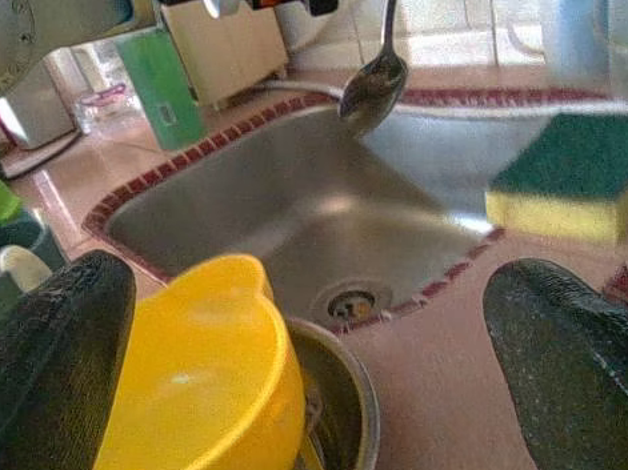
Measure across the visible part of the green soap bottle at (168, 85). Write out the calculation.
Actual size: about 5.8 cm
Opposite edges: (140, 98), (186, 78)
Apparent size = sqrt((186 - 140)^2 + (98 - 78)^2) = 50 px
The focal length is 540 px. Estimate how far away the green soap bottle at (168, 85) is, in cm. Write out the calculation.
Distance from the camera = focal length * actual size / apparent size = 540 * 5.8 / 50 = 62.6 cm
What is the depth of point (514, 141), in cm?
45.2
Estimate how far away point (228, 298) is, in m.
0.23
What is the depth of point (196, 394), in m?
0.21
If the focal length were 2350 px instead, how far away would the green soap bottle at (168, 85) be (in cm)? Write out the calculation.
Distance from the camera = focal length * actual size / apparent size = 2350 * 5.8 / 50 = 272.6 cm
